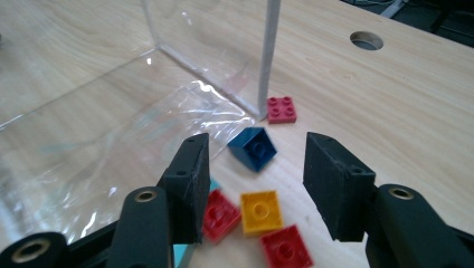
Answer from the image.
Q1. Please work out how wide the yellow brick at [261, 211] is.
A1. About 1.2 inches

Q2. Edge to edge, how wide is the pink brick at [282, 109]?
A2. About 1.2 inches

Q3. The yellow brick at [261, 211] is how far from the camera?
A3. About 7.9 inches

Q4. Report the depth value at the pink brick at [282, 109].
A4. About 10.9 inches

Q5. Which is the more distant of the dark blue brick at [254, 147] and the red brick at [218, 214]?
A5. The dark blue brick

